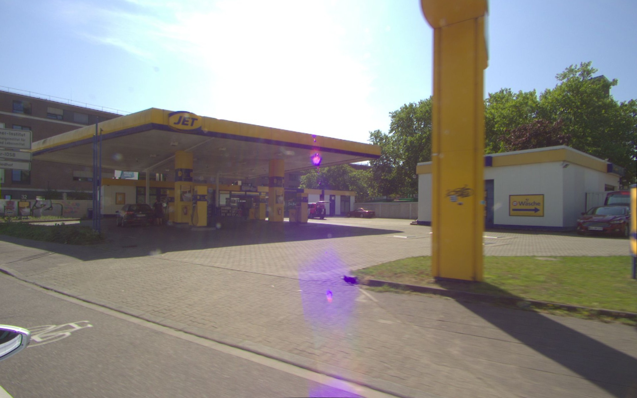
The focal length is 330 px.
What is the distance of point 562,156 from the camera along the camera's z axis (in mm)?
17355

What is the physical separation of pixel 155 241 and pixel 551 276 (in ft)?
43.5

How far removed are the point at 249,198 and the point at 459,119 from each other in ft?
131

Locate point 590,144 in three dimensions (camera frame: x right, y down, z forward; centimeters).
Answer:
(2752, -589, 3301)

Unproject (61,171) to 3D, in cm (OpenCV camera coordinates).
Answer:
(-4124, -514, 5218)

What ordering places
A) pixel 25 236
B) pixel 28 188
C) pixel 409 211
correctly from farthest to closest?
pixel 28 188, pixel 409 211, pixel 25 236

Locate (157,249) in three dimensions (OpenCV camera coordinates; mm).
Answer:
(-5528, 1476, 11119)

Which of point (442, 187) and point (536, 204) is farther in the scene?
point (536, 204)

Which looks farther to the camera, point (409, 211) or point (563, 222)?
point (409, 211)

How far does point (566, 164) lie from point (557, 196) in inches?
69.7

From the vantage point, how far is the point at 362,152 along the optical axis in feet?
71.7

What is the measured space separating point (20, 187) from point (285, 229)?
2031 inches

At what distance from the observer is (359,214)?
4378 cm

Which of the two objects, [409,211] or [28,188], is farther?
[28,188]

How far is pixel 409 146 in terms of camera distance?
47.5 metres

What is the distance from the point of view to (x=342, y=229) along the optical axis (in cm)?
2006

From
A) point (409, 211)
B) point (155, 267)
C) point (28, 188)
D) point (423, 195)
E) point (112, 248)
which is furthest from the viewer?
point (28, 188)

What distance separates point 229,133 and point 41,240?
920 centimetres

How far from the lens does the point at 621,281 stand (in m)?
5.71

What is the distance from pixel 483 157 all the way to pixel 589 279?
2.94m

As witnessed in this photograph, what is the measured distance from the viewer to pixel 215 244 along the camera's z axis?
1261cm

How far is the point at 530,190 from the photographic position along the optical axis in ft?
61.2

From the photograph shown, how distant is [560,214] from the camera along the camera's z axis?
1754 cm
